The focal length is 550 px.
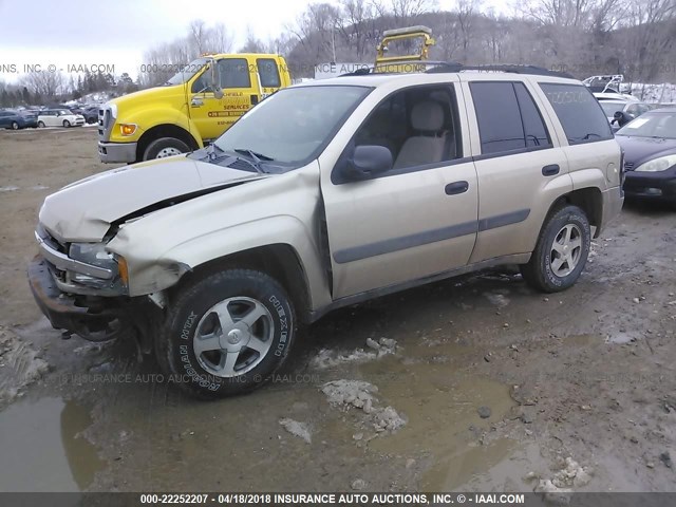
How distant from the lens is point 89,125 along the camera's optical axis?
4028 cm

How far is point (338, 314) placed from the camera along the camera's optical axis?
439 cm

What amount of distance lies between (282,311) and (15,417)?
1.62m

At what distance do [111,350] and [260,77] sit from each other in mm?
7296

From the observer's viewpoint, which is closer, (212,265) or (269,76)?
(212,265)

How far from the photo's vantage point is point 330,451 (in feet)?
9.23

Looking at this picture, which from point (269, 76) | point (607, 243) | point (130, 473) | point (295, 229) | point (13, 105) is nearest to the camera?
point (130, 473)

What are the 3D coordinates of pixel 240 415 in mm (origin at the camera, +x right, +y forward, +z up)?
(-549, 3092, -911)

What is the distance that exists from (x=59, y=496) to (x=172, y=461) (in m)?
0.51

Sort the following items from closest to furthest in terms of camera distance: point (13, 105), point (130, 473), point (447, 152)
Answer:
point (130, 473)
point (447, 152)
point (13, 105)

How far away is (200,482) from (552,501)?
1623 mm

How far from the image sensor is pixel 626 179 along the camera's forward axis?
776 centimetres

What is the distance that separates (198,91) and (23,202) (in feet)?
10.8

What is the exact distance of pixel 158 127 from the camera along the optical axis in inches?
360

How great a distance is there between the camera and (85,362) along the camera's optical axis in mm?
3672

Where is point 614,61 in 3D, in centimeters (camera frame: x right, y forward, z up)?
(2750, 5478, 1908)

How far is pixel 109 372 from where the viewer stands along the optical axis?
3.56 meters

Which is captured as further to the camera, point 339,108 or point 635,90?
point 635,90

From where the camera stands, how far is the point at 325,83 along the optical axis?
161 inches

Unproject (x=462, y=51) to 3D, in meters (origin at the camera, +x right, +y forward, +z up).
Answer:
(14.34, 63.56, 23.36)

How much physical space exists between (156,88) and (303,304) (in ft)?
24.0

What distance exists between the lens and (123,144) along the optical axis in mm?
8836

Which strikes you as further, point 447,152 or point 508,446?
point 447,152
